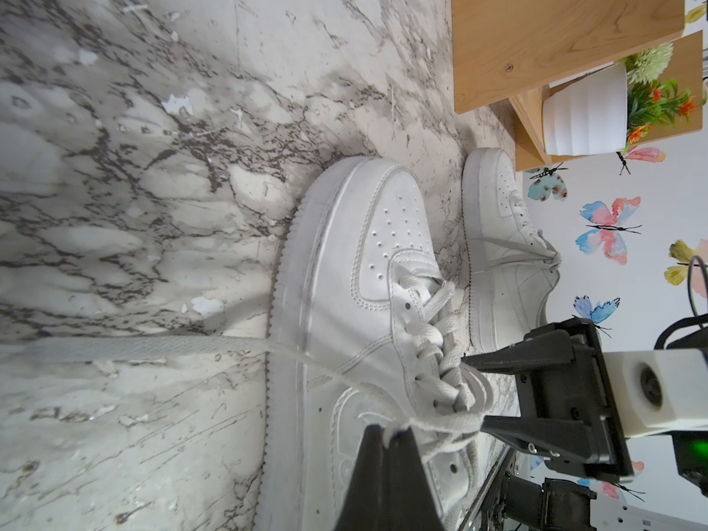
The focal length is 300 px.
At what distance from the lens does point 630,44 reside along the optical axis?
0.27m

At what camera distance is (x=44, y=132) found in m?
0.12

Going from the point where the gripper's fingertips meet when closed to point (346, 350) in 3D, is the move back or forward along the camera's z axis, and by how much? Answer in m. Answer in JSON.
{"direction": "forward", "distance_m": 0.061}

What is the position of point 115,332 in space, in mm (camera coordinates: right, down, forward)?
(-94, 25, 128)

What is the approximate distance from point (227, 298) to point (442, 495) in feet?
0.44

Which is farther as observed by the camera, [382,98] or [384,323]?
[382,98]

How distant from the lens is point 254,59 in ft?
0.57

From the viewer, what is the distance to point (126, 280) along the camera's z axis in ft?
0.43

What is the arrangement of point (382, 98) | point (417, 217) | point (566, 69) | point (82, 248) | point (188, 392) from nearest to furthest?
point (82, 248)
point (188, 392)
point (417, 217)
point (382, 98)
point (566, 69)

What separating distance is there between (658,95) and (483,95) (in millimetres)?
325

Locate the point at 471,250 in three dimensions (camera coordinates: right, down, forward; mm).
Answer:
(171, -20, 414)

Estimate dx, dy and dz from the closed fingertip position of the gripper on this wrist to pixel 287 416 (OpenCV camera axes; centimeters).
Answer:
(-4.4, 2.2, 6.4)

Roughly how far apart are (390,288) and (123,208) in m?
0.12

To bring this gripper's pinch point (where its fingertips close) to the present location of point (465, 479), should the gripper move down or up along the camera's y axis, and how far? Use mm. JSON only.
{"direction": "down", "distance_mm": 37}

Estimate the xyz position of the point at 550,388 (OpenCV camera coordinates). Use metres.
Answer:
(0.136, 0.079, 0.191)

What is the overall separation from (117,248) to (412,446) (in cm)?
13.2

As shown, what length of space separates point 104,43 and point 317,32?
0.13 meters

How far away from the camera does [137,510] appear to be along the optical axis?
0.432ft

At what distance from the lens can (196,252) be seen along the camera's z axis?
15.1 centimetres

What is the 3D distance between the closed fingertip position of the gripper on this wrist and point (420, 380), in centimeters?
5.5

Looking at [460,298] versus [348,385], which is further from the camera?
[460,298]

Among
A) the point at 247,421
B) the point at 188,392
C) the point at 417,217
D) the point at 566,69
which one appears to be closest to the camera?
the point at 188,392

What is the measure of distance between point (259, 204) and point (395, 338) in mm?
104

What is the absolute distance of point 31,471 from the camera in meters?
0.11

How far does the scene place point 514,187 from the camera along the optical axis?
15.33 inches

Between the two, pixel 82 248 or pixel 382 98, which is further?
pixel 382 98

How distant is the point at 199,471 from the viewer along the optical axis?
0.490ft
